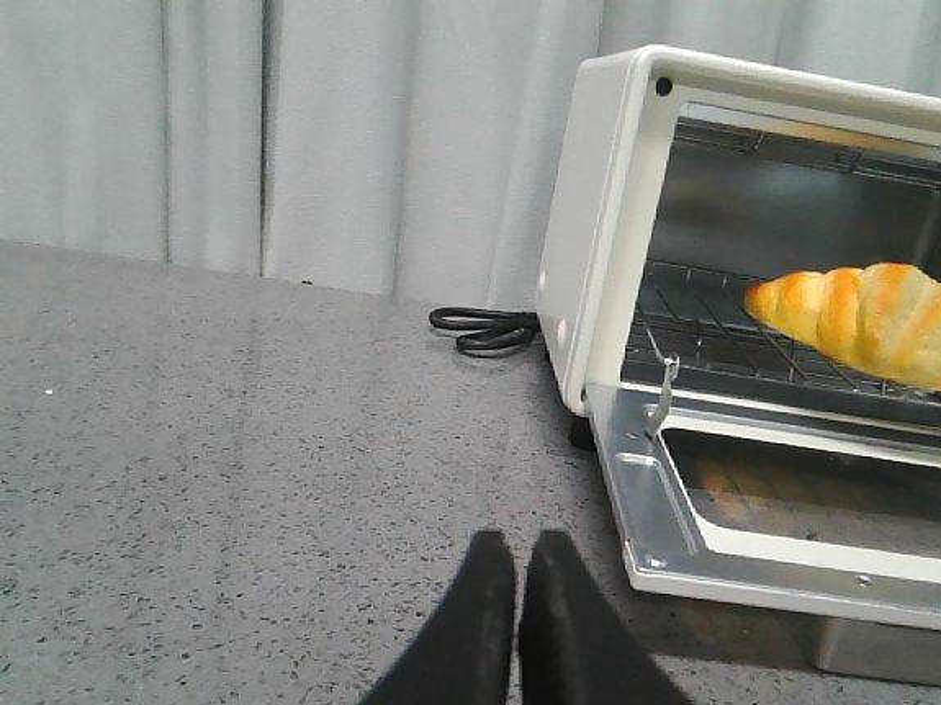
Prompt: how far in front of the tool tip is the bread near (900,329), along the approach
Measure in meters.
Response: 0.257 m

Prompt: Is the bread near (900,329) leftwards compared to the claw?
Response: no

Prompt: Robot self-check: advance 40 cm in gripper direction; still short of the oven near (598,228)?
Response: no

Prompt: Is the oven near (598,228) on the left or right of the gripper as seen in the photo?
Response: right

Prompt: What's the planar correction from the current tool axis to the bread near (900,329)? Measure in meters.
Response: right by 0.178 m, down by 0.047 m

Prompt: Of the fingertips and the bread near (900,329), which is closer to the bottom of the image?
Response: the fingertips

